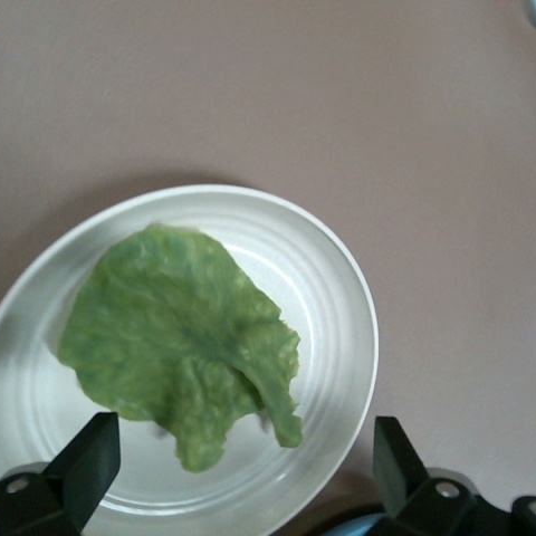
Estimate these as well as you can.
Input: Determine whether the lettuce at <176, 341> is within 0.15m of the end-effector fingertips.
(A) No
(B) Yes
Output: (B)
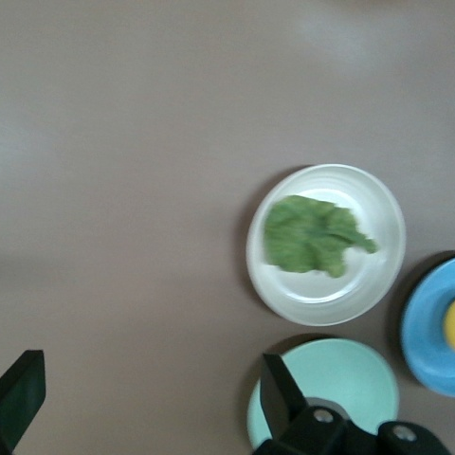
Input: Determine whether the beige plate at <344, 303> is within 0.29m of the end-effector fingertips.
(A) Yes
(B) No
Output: (B)
